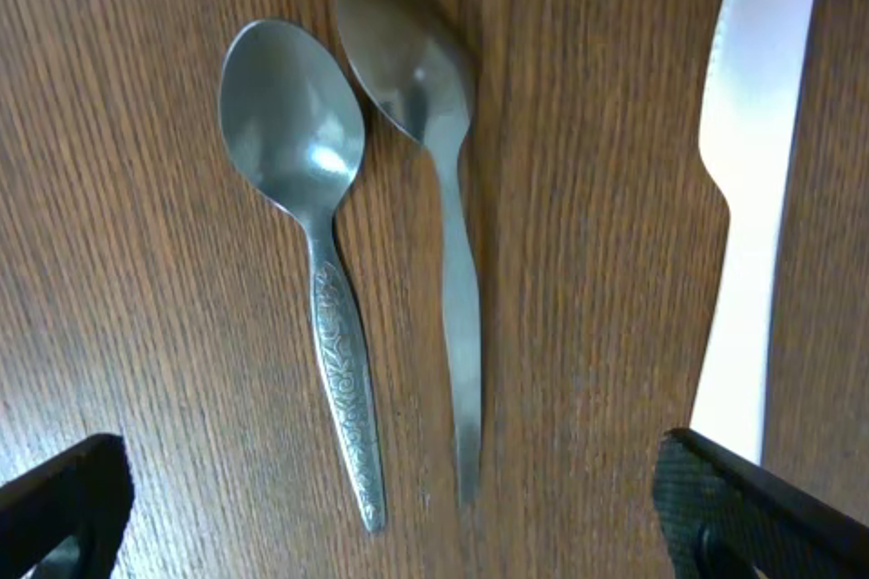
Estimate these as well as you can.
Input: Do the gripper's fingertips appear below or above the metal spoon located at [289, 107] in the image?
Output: below
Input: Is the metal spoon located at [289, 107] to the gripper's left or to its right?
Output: left
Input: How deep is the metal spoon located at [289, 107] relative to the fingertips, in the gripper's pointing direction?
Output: 5.4cm
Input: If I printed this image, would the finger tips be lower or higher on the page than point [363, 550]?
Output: higher
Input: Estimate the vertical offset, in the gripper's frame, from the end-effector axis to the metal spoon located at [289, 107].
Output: up: 4.6cm
